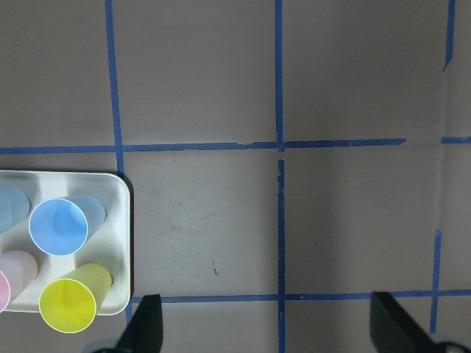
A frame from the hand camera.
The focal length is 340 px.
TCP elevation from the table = 35.5 cm
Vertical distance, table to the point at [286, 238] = 0.0 cm
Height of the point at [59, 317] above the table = 6.2 cm
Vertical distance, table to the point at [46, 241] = 6.7 cm
